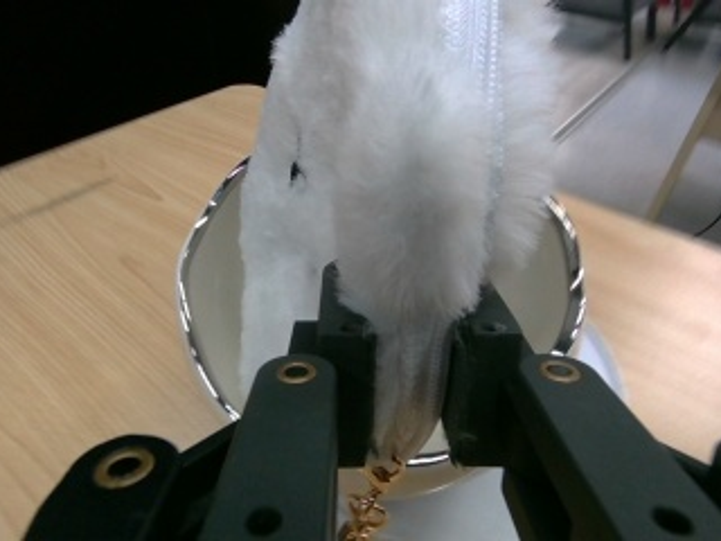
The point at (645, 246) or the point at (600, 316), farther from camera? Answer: The point at (645, 246)
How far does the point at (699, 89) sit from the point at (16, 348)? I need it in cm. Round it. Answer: 299 centimetres
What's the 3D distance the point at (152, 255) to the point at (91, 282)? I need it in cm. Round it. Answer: 4 centimetres
